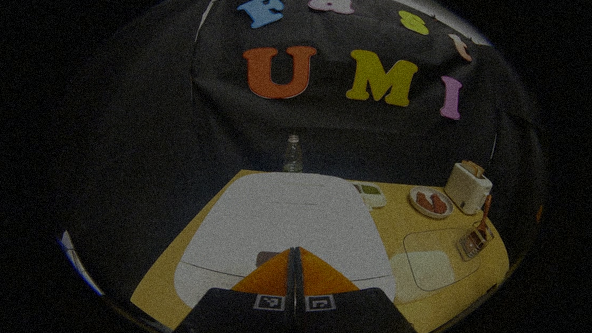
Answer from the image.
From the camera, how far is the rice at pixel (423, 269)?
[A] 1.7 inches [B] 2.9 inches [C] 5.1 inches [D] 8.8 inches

D

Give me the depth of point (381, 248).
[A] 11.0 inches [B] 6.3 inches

B

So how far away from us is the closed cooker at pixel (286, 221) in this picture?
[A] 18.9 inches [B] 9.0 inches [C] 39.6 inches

B

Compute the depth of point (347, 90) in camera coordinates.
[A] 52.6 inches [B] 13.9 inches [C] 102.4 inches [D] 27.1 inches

D

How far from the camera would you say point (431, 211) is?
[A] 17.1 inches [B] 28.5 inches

A

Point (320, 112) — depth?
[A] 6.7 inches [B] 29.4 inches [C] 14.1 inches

B

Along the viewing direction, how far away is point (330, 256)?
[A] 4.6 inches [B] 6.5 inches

B

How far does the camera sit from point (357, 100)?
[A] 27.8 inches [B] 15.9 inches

A

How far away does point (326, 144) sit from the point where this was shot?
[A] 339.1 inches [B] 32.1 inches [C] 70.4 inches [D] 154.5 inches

B

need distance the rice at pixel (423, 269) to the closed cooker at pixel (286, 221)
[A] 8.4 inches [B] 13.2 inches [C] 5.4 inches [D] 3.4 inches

B

